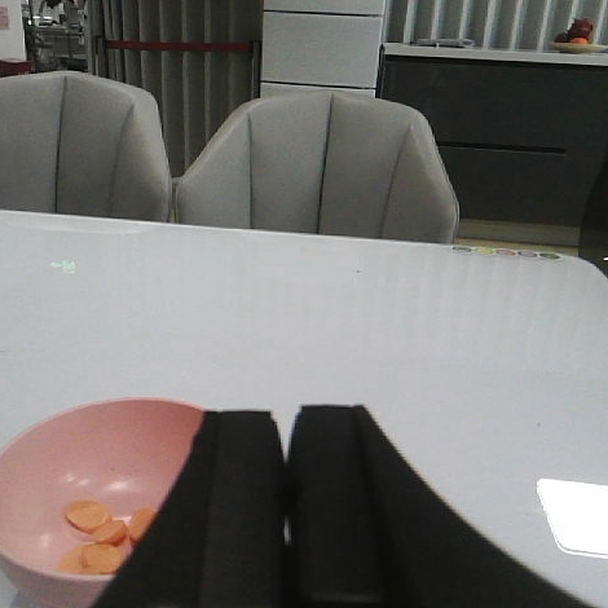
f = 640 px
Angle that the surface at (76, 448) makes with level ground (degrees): 69
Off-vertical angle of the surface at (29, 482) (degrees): 25
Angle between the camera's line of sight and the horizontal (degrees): 24
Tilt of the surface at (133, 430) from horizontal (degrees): 68
